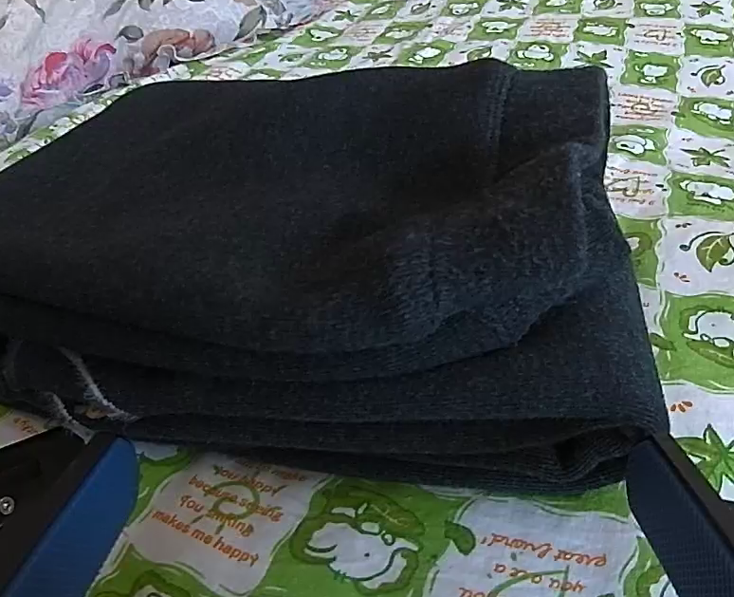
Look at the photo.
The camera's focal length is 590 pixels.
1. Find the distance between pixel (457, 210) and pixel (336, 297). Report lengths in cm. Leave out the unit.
3.2
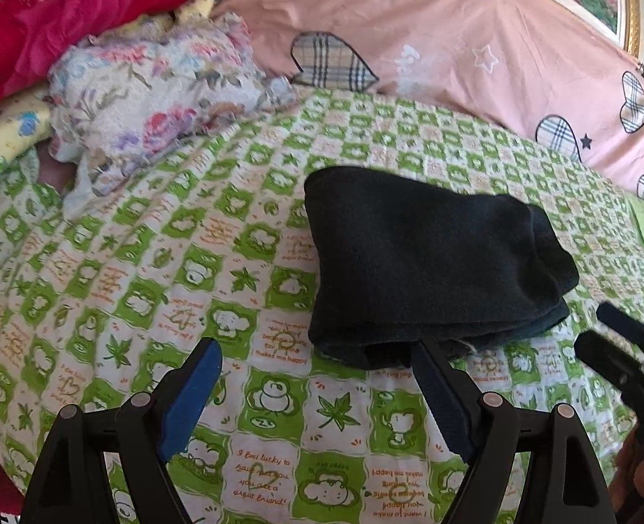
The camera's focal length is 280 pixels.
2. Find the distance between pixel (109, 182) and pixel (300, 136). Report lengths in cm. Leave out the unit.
27.1
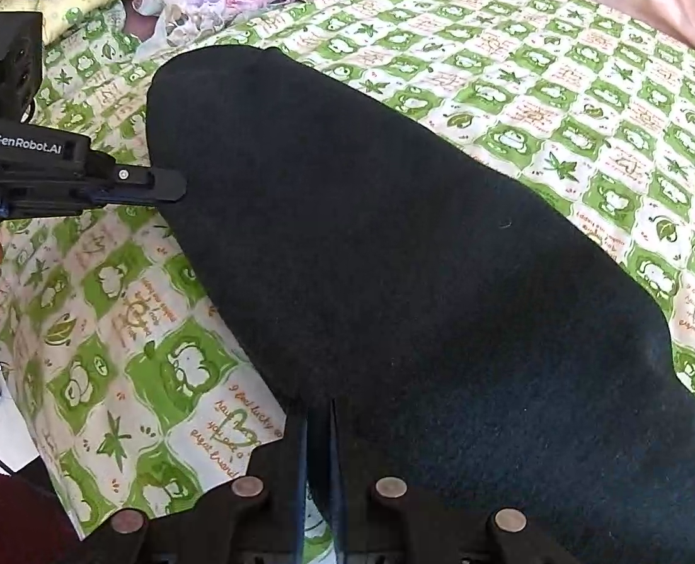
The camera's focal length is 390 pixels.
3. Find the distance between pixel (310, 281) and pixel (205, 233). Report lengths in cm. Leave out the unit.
6.5
